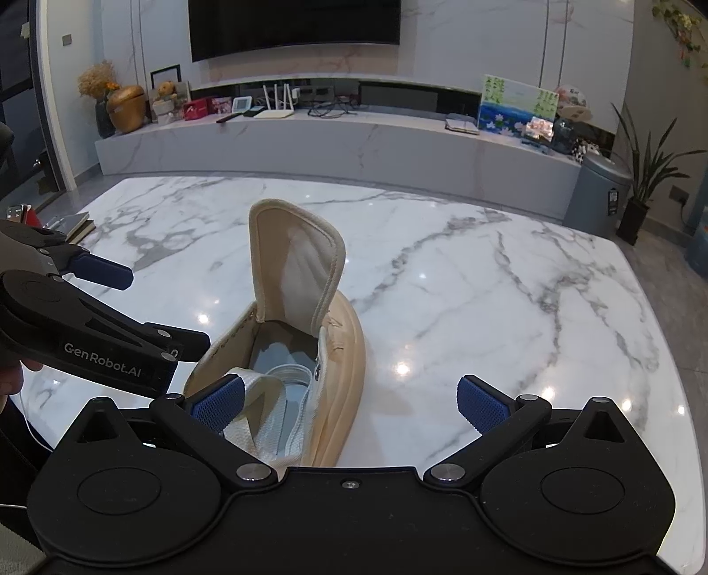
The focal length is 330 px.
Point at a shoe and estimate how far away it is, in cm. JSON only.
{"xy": [296, 352], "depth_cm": 24.9}
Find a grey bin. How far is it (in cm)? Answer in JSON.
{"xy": [603, 184], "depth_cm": 97.8}
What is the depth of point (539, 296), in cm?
36.7
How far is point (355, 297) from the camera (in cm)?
36.2
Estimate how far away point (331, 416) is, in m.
0.21
